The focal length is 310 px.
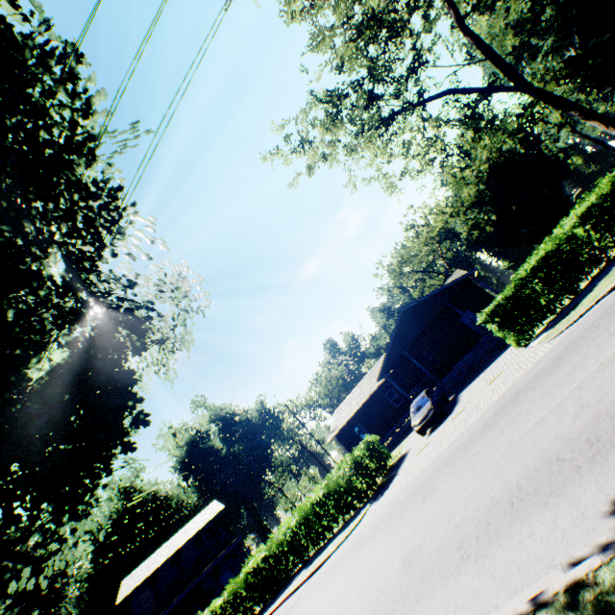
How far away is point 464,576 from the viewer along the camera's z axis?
4746 mm

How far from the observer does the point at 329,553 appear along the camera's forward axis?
14117 millimetres

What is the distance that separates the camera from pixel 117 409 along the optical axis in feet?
33.8

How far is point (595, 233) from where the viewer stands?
12.8 meters

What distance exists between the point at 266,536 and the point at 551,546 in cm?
8561

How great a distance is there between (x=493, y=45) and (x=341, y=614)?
70664 millimetres

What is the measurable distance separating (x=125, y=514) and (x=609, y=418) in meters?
79.5

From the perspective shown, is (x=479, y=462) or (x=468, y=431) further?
(x=468, y=431)

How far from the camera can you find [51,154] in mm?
8117

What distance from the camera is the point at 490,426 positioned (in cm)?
920

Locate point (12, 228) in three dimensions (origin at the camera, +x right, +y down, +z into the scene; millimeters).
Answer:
(-6955, -1872, 7262)

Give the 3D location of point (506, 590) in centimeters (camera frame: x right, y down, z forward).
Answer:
(249, 353, 383)

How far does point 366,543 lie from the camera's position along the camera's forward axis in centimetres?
1055

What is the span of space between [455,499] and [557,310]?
447 inches

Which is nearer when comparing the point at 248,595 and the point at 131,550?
the point at 248,595

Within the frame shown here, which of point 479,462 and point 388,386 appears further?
point 388,386

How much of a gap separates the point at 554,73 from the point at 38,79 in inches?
2806

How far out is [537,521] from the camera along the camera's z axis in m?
4.33

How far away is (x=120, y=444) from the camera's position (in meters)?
12.6

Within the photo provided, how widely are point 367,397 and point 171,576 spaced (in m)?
26.6

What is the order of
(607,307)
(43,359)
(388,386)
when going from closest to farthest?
(607,307)
(43,359)
(388,386)

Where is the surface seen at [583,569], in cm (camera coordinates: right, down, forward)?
(273, 259, 304)

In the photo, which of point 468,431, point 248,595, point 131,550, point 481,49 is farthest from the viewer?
point 131,550
